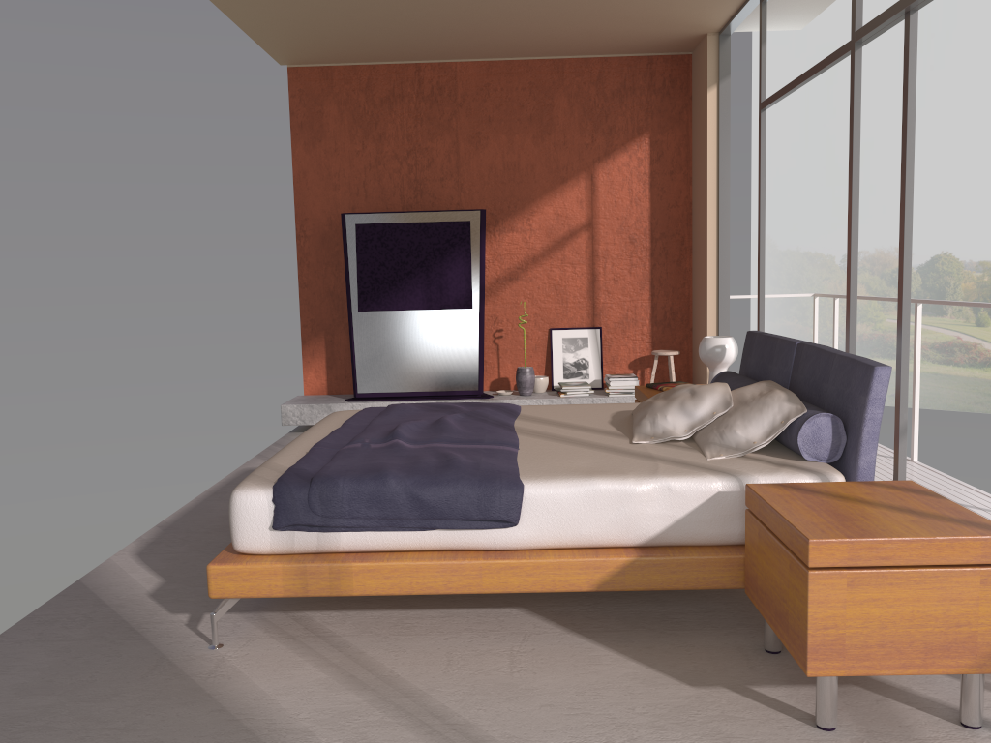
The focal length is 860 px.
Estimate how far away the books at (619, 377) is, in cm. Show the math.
Edges: (604, 376), (638, 379)
Physical size ≈ 28.5 cm
Size in the image = √((638 - 604)² + (379 - 376)²) = 34 px
Distance from the camera = focal length × physical size / size in the image = 860 × 28.5 / 34 = 720.9 cm
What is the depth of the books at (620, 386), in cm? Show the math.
Edges: (606, 384), (638, 384)
Physical size ≈ 27.6 cm
Size in the image = 638 - 606 = 32 px
Distance from the camera = focal length × physical size / size in the image = 860 × 27.6 / 32 = 741.8 cm
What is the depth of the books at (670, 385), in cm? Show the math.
Edges: (646, 387), (695, 384)
Physical size ≈ 30.6 cm
Size in the image = √((695 - 646)² + (387 - 384)²) = 49 px
Distance from the camera = focal length × physical size / size in the image = 860 × 30.6 / 49 = 537.1 cm
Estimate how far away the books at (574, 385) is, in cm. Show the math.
Edges: (559, 385), (590, 384)
Physical size ≈ 26.4 cm
Size in the image = √((590 - 559)² + (385 - 384)²) = 31 px
Distance from the camera = focal length × physical size / size in the image = 860 × 26.4 / 31 = 732.4 cm
